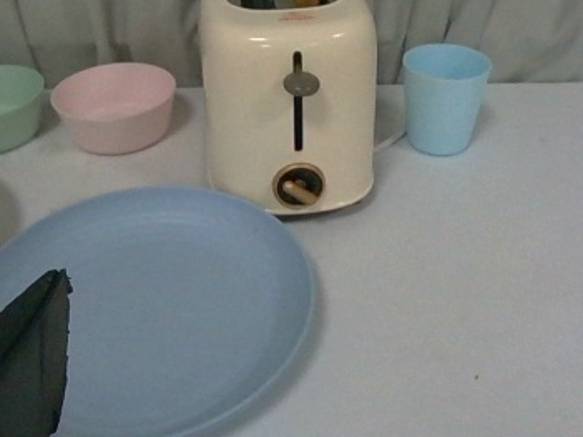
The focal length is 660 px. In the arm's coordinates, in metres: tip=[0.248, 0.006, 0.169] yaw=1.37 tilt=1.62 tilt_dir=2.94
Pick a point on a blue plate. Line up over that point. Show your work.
Blue plate: at (142, 309)
Going straight down, the gripper lands: below the image
Gap right in the image: about -0.093 m
Gap up in the image: about 0.257 m
Image right, in the arm's axes = (cos(yaw), sin(yaw)) = (cos(1.37), sin(1.37)) = (0.199, 0.980)
Image up, in the arm's axes = (-sin(yaw), cos(yaw)) = (-0.980, 0.199)
Move = gap right * image right + gap up * image up = -0.093 * (0.199, 0.980) + 0.257 * (-0.980, 0.199) = (-0.270, -0.040) m
New position = tip + move = (0.248, 0.006) + (-0.270, -0.040) = (-0.022, -0.034) m
Distance to move = sqrt((-0.270)^2 + (-0.040)^2) = 0.273 m
Lined up before the move (within 0.02 m)? 0.273 >= 0.02, so no
